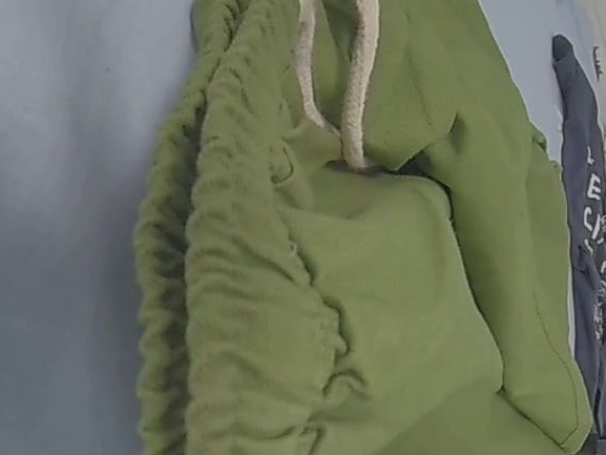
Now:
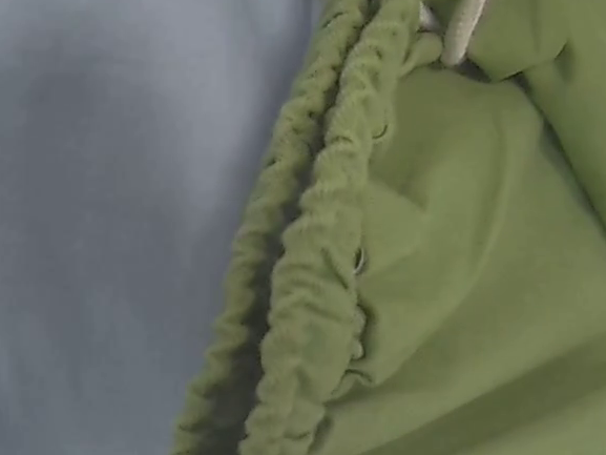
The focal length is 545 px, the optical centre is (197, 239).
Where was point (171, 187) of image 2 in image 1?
out of view
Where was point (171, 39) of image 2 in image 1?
[20, 344]
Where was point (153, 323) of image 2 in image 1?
out of view
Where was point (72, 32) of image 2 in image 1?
out of view
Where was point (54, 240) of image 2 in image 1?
out of view
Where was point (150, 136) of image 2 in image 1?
out of view
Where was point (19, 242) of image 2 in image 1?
out of view
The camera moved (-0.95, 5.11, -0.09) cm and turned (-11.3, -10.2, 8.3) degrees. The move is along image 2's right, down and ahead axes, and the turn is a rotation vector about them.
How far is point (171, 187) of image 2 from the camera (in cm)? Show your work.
Match in image 1: out of view, so can't triangulate
Depth by eye ≈ 12.3 cm
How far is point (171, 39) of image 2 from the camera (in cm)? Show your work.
Match in image 1: (20, 344)
Lens distortion: too large to triangulate
Depth by eye ≈ 12.5 cm
